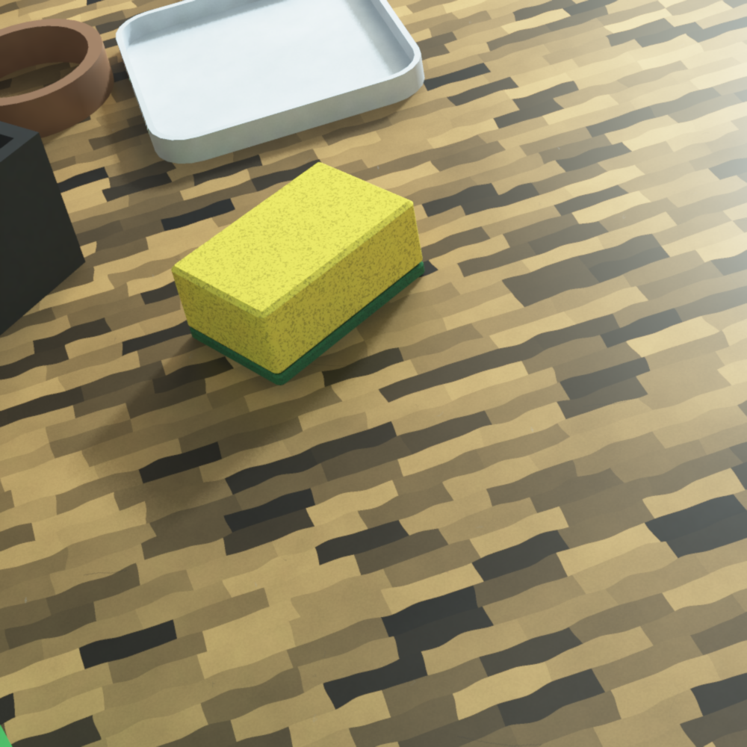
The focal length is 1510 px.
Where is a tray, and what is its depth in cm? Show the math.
Position in the image: (261, 69)
Edge pixels: (136, 97), (398, 19)
Size in pixels = sqrt((398 - 136)**2 + (97 - 19)**2) = 273 px
Actual size ~ 15.0 cm
Distance = focal length * actual size / size in pixels = 1510 * 15.0 / 273 = 83.0 cm
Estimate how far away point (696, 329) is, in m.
0.630
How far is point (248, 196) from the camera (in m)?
0.755
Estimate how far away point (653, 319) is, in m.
0.639
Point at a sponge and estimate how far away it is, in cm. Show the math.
Position in the image: (299, 271)
Edge pixels: (205, 343), (395, 195)
Size in pixels = sqrt((395 - 205)**2 + (343 - 195)**2) = 241 px
Actual size ~ 10.6 cm
Distance = focal length * actual size / size in pixels = 1510 * 10.6 / 241 = 66.4 cm
